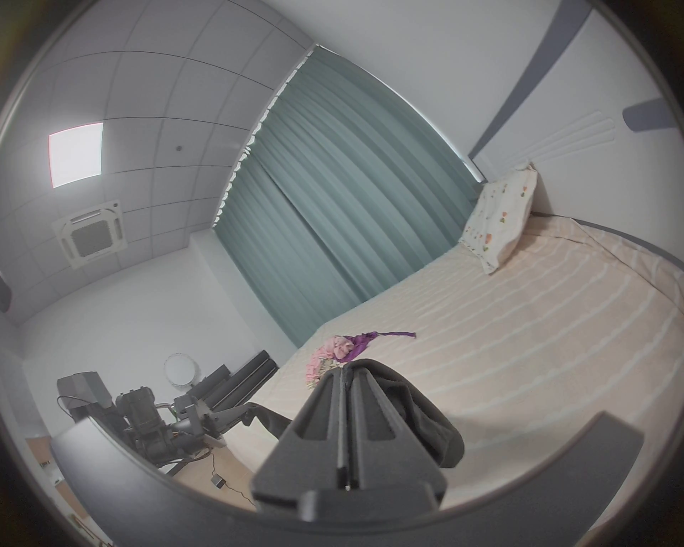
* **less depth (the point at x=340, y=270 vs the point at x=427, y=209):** the point at x=427, y=209
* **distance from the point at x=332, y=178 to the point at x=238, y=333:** 2.72 m
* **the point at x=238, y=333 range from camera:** 2.73 m
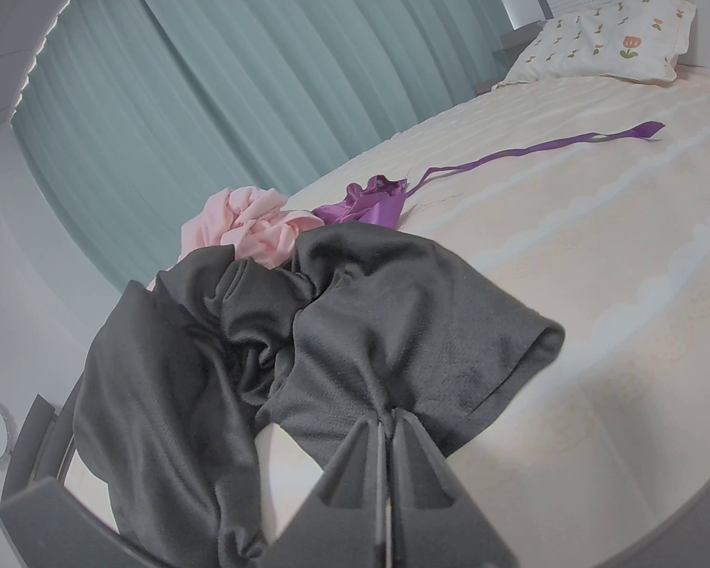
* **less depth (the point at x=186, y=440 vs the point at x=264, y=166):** the point at x=186, y=440
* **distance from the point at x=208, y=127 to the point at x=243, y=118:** 0.20 m
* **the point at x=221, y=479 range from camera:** 0.09 m
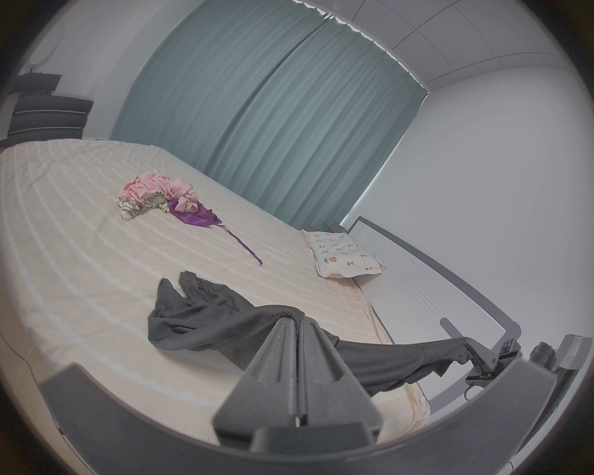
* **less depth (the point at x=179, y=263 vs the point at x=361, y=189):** the point at x=179, y=263
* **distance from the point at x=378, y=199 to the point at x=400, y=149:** 0.70 m
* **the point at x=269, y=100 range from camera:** 1.31 m
